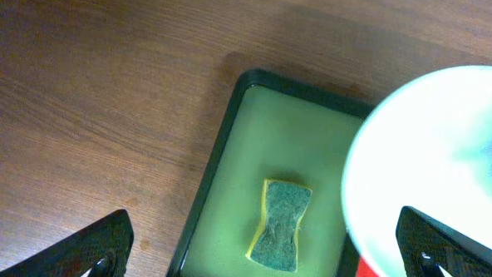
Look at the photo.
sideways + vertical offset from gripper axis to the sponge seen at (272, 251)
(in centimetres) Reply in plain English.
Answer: Approximately 0.7 cm right and 18.0 cm down.
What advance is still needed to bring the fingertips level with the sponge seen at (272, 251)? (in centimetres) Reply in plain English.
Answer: Estimated 13.5 cm.
